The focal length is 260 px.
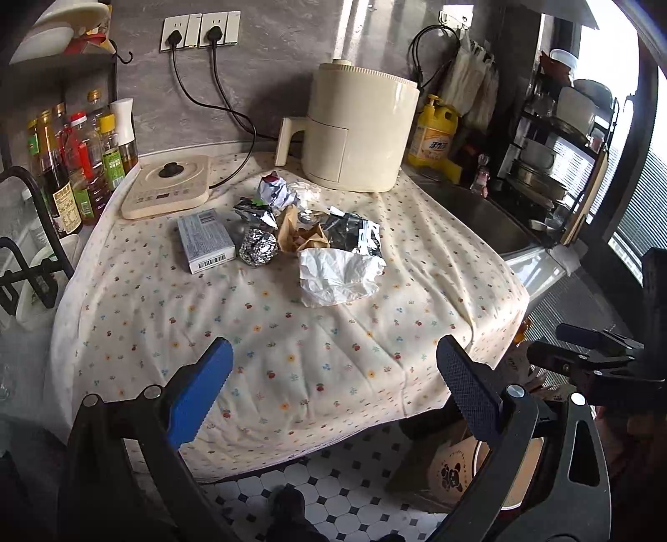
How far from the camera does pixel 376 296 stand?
302 mm

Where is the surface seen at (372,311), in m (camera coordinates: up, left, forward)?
(-0.050, -0.045, 0.285)

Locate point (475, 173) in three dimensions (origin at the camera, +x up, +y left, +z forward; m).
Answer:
(0.301, -0.459, 0.696)

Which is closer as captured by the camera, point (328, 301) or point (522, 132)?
point (328, 301)

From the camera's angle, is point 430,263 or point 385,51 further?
point 385,51

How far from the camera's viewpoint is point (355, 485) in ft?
2.506

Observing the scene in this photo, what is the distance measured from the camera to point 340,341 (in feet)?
0.822

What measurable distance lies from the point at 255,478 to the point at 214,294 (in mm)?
947

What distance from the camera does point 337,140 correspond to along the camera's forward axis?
1.388 ft

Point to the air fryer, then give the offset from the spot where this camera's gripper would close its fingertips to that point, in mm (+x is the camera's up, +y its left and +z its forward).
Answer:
[359, 129], offset (279, -47, 279)

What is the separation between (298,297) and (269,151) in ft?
1.494

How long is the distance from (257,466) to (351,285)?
27.4cm

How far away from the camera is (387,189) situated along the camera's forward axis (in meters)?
0.523

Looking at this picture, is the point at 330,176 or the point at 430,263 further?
the point at 330,176

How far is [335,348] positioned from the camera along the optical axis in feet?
0.804

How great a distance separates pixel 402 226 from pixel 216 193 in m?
0.345

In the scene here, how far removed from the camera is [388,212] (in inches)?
18.62

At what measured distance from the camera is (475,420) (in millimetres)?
68
